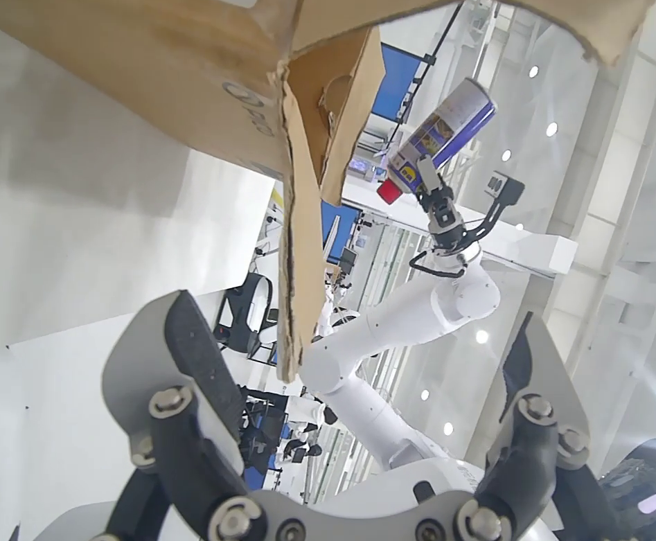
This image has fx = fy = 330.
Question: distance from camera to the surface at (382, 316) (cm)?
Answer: about 60.4 centimetres

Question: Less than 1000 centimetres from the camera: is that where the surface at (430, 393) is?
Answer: yep

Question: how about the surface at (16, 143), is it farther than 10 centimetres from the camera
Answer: yep

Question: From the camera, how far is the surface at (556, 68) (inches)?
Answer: about 208.0 inches

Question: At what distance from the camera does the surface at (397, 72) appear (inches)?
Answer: about 135.4 inches

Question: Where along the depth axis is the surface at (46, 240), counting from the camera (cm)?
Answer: about 24.9 centimetres

